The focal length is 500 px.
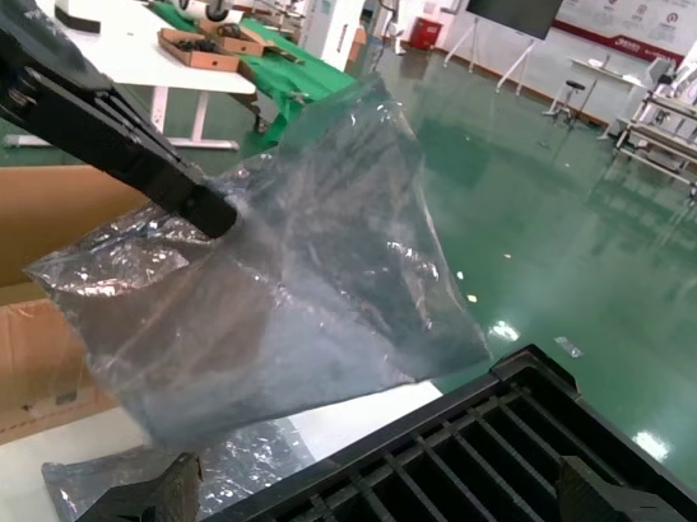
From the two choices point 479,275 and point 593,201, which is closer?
point 479,275

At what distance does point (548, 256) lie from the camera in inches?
119.86

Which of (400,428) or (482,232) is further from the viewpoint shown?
(482,232)

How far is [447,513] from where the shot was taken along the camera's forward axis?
0.41 metres

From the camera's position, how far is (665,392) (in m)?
2.21

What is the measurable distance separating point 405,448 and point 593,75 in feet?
22.46

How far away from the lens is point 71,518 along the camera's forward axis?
1.333 feet

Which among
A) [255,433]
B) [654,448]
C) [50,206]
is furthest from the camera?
[654,448]

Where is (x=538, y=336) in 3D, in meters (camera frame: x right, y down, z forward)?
(0.860, 0.344, 2.264)

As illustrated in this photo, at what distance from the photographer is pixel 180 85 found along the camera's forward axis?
4.946ft

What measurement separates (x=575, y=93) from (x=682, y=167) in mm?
1537

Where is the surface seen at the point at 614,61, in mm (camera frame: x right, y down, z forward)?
(3216, -2410, 5940)

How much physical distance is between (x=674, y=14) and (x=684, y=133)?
1.32 meters

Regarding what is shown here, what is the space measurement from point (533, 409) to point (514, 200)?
133.80 inches

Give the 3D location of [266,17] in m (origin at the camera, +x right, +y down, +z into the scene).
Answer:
(-0.973, -2.907, 5.878)

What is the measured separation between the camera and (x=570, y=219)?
3.71m

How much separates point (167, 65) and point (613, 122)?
19.487 feet

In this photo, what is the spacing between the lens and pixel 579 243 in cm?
335.3

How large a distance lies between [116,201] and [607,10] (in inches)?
270.18

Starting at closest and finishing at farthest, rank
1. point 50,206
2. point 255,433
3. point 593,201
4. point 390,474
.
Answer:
point 390,474 → point 255,433 → point 50,206 → point 593,201

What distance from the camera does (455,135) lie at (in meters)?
4.72

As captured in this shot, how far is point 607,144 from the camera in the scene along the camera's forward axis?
6278 mm

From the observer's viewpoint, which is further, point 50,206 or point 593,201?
point 593,201
